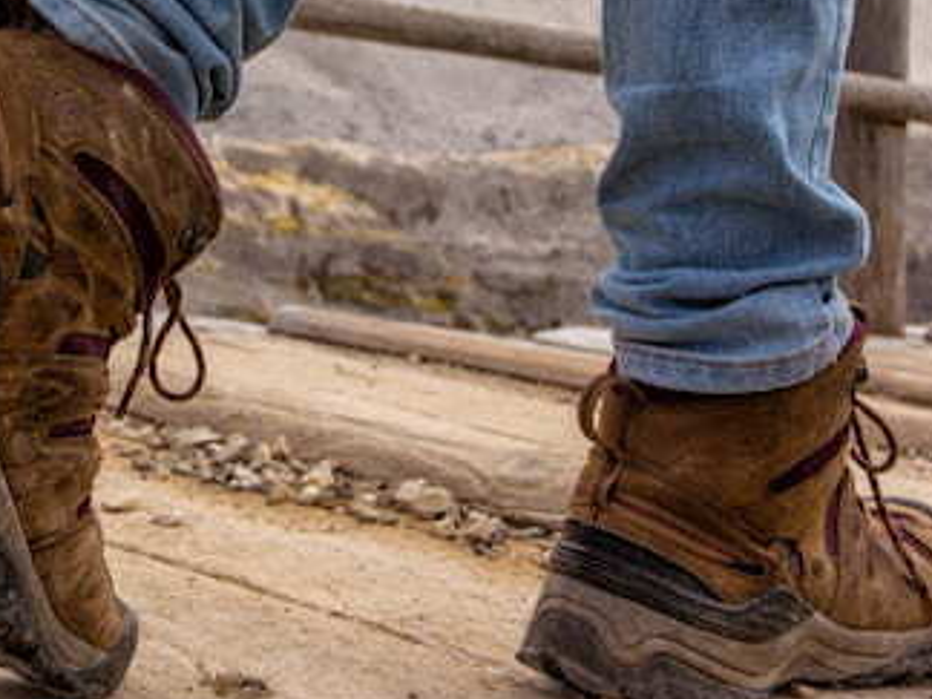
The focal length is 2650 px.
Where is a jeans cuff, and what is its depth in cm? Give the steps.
Position in the image: (726, 372)
Opposite edges: (617, 369), (841, 352)
Span in the image = √((841 - 617)² + (369 - 352)²) = 225 px
Physical span ≈ 11.9 cm
Distance from the camera = focal length × physical span / span in the image = 2650 × 11.9 / 225 = 140.2 cm
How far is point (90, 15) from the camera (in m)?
1.368
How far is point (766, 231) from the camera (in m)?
1.388
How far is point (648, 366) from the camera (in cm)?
142.0
